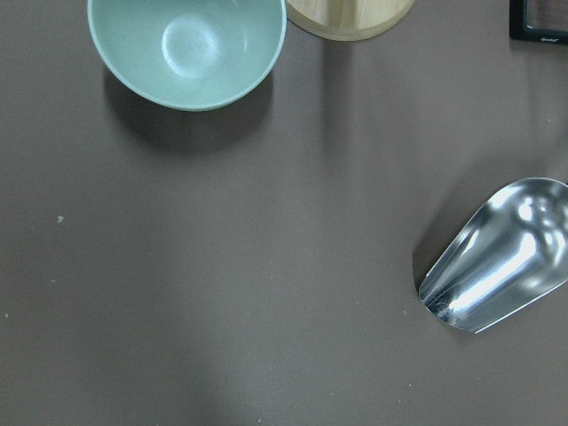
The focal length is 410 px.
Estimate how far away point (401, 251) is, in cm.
36.1
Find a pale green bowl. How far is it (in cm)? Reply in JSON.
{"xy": [190, 55], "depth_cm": 33.0}
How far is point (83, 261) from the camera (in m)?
0.324
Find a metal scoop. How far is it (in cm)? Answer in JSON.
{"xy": [506, 259], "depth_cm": 35.4}
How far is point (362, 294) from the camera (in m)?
0.355
